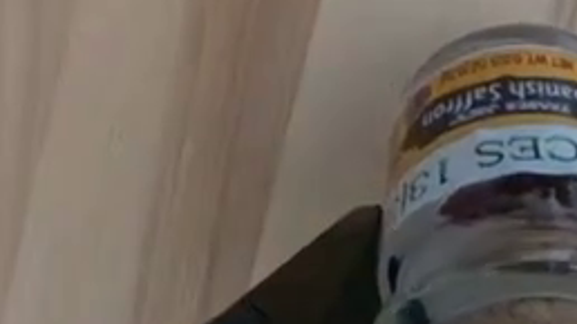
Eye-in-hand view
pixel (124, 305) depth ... 149 millimetres.
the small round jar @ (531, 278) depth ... 71 millimetres.
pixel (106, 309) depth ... 150 millimetres.
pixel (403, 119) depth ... 101 millimetres.
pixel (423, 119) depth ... 94 millimetres.
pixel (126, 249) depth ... 147 millimetres.
